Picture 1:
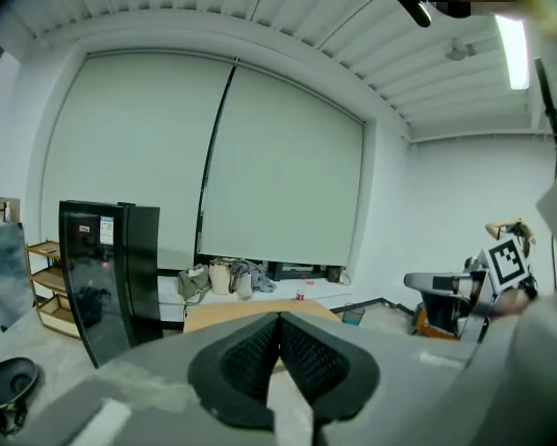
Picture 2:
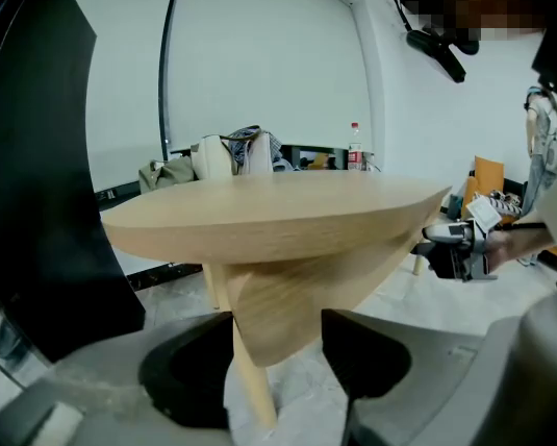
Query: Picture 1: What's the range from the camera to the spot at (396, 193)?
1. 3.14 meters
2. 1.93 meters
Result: 2. 1.93 meters
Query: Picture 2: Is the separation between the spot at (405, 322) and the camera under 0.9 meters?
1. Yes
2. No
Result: 1. Yes
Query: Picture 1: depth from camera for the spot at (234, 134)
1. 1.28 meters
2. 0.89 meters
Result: 1. 1.28 meters
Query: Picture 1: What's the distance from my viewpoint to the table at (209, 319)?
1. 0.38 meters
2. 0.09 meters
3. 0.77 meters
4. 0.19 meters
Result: 3. 0.77 meters
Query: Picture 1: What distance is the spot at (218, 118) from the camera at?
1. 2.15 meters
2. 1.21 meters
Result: 2. 1.21 meters
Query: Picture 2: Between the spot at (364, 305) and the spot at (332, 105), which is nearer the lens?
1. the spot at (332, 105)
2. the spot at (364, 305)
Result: 2. the spot at (364, 305)
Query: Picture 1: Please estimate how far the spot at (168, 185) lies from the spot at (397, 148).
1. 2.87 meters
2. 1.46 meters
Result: 1. 2.87 meters
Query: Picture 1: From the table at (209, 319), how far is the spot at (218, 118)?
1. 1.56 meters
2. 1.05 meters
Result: 1. 1.56 meters
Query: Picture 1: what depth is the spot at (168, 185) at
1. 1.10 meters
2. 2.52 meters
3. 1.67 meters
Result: 1. 1.10 meters
